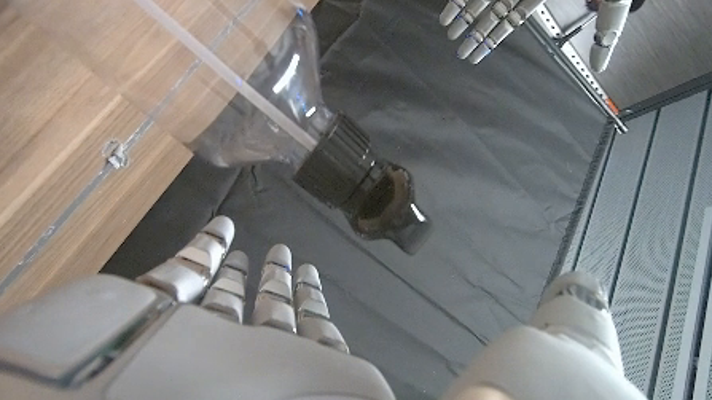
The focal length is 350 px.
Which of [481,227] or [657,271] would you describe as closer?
[481,227]

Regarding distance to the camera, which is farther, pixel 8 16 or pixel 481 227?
pixel 481 227

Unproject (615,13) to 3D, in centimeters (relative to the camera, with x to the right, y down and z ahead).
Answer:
(24.1, -15.8, 37.5)

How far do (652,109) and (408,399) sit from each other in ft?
7.007

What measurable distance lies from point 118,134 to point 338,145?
0.253m

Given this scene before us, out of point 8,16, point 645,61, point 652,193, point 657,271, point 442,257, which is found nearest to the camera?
point 8,16

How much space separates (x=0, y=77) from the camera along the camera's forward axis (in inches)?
5.82

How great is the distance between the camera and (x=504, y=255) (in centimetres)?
88.9

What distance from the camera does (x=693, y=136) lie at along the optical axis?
1797mm

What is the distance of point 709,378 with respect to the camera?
46.93 inches

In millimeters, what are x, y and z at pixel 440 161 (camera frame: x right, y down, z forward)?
(189, -76, 843)

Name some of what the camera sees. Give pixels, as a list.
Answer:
- bottle (239, 86)

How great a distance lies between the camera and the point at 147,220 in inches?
21.31

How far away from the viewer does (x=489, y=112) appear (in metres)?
0.936

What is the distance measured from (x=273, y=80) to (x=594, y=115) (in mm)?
1257

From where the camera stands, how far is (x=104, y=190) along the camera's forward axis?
32.7 centimetres

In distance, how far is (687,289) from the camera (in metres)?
1.395

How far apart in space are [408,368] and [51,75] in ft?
2.340
